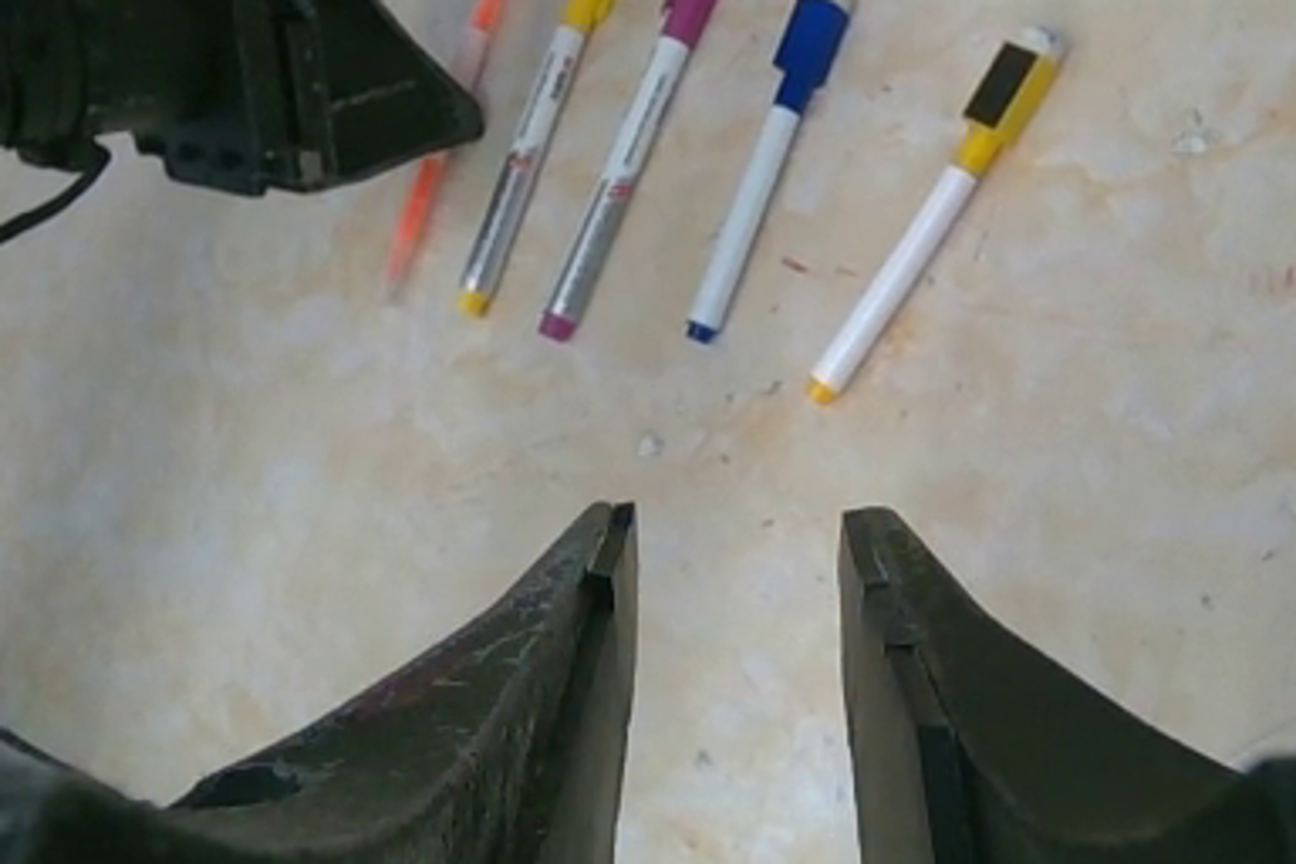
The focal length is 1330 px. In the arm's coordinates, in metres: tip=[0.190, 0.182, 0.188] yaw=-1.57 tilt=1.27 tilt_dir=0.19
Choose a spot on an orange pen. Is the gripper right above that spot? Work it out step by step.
Orange pen: at (474, 52)
Spot straight below the gripper: (1175, 680)
Gap right in the picture ~ -0.221 m
Gap up in the picture ~ 0.228 m
Picture right, in the arm's axes = (cos(yaw), sin(yaw)) = (cos(-1.57), sin(-1.57)) = (0.001, -1.000)
Picture up, in the arm's axes = (-sin(yaw), cos(yaw)) = (1.000, 0.001)
Move = gap right * picture right + gap up * picture up = -0.221 * (0.001, -1.000) + 0.228 * (1.000, 0.001) = (0.228, 0.221) m
Goal = tip + move = (0.190, 0.182) + (0.228, 0.221) = (0.418, 0.403) m
Distance to move = sqrt(0.228**2 + 0.221**2) = 0.318 m
Lined up (within 0.02 m)? 0.318 >= 0.02, so no
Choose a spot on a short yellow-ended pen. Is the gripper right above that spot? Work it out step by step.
Short yellow-ended pen: at (1027, 62)
Spot straight below the gripper: (1175, 680)
Gap right in the picture ~ -0.017 m
Gap up in the picture ~ 0.153 m
Picture right, in the arm's axes = (cos(yaw), sin(yaw)) = (cos(-1.57), sin(-1.57)) = (0.001, -1.000)
Picture up, in the arm's axes = (-sin(yaw), cos(yaw)) = (1.000, 0.001)
Move = gap right * picture right + gap up * picture up = -0.017 * (0.001, -1.000) + 0.153 * (1.000, 0.001) = (0.153, 0.017) m
Goal = tip + move = (0.190, 0.182) + (0.153, 0.017) = (0.343, 0.199) m
Distance to move = sqrt(0.153**2 + 0.017**2) = 0.154 m
Lined up (within 0.02 m)? 0.154 >= 0.02, so no
